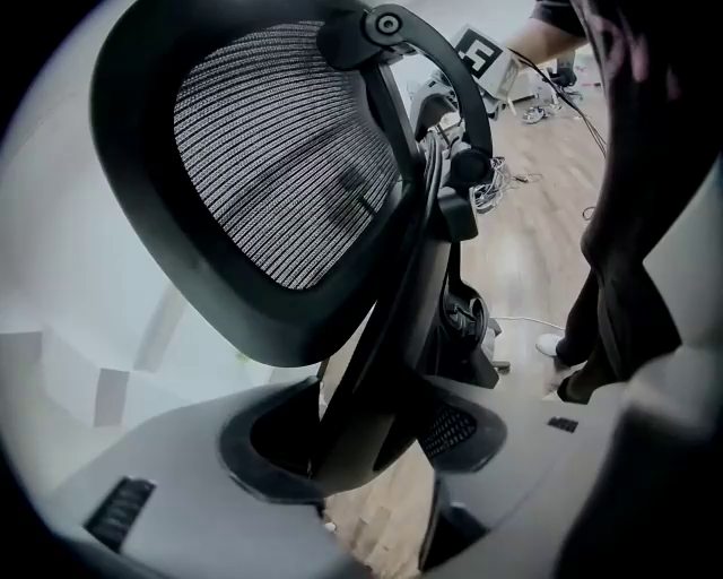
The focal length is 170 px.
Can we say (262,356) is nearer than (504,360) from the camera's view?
Yes

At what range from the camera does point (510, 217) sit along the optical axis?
106.8 centimetres

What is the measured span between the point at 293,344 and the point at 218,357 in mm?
1430

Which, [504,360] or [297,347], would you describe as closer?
[297,347]

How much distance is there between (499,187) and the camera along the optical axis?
1.199m

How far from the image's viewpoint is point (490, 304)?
920 millimetres

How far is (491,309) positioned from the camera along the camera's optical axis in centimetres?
90.2

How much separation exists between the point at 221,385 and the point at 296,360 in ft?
4.853

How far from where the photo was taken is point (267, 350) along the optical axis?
0.100 meters

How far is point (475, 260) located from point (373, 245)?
4.341ft

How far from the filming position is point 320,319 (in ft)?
0.344

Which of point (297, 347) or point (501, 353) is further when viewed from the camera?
point (501, 353)

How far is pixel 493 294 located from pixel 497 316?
0.150 m

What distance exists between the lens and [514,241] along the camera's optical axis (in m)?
0.979

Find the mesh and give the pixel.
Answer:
(282,158)

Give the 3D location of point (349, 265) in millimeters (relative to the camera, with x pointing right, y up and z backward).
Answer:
(-9, 16, -115)

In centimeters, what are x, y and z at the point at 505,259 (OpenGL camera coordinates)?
(99.5, 20.7, -97.5)

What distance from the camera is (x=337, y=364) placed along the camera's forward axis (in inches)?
60.88
